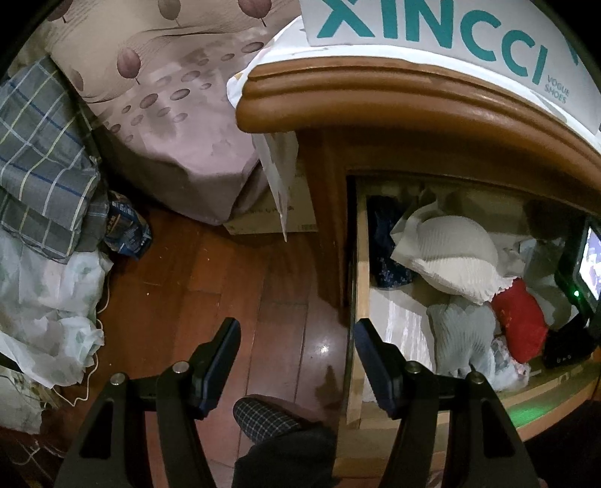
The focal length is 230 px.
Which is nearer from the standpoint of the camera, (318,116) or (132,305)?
(318,116)

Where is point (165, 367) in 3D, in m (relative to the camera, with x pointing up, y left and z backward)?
(-0.300, 0.361, -0.510)

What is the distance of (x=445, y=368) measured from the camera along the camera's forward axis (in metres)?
0.185

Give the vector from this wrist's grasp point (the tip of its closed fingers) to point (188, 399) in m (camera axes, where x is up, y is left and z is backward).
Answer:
(-0.012, 0.036, 0.070)

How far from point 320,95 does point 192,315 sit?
0.603m

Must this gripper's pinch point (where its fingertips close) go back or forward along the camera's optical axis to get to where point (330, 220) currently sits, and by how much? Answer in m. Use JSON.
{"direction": "forward", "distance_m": 0.081}

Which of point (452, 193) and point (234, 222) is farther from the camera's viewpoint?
point (234, 222)

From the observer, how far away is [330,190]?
6.84 inches

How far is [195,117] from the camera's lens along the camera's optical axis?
37.8 cm

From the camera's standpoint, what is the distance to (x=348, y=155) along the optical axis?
0.460ft

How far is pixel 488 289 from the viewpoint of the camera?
0.163 meters

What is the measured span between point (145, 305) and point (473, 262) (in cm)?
78.8

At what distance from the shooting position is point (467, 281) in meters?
0.163

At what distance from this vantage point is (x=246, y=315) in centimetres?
53.2

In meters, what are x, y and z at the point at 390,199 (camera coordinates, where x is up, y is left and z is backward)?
(0.070, -0.111, -0.250)

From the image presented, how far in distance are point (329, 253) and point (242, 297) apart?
0.346 meters

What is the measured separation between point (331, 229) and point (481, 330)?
19.5cm

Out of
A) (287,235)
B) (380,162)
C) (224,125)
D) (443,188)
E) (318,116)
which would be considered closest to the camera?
(318,116)

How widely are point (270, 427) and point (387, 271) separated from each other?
360 millimetres

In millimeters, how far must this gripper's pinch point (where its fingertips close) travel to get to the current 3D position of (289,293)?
408

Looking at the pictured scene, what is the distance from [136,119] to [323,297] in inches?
23.68

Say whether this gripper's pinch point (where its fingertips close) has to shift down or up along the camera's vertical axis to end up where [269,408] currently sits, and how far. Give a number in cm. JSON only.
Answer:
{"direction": "down", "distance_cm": 26.9}

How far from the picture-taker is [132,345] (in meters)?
0.553

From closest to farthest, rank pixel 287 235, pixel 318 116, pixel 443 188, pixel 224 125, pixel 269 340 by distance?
pixel 318 116 < pixel 443 188 < pixel 224 125 < pixel 269 340 < pixel 287 235

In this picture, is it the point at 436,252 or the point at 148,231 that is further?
the point at 148,231

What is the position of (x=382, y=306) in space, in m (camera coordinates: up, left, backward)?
(-0.052, -0.095, -0.238)

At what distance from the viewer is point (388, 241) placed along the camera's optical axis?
22.1cm
